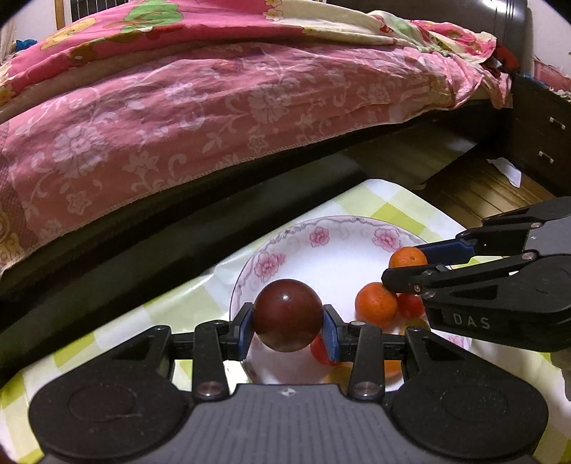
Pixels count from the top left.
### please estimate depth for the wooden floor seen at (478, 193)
77 cm

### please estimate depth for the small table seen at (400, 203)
29 cm

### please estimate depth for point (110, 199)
17 cm

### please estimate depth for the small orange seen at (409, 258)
18 cm

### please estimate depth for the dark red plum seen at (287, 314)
12 cm

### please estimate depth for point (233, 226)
24 cm

